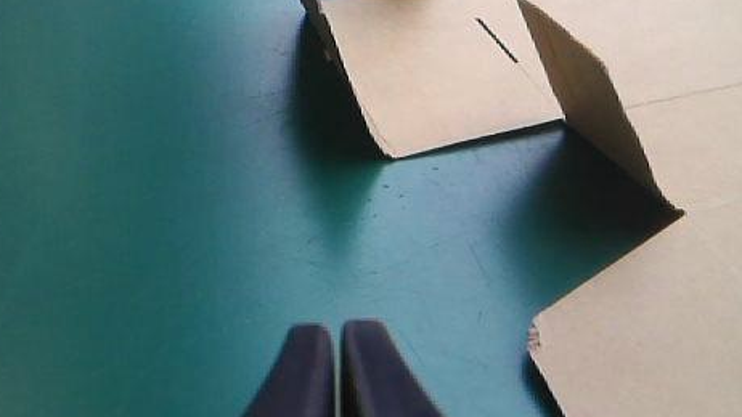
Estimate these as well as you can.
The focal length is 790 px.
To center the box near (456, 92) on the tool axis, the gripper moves 7.6 cm right and 4.8 cm down.
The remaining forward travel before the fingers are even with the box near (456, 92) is 34.8 cm.
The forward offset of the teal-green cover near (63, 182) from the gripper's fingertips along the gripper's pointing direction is 28.8 cm.
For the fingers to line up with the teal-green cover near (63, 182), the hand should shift 13.8 cm left.
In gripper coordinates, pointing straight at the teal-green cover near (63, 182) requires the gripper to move down.
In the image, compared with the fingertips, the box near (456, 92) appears higher.
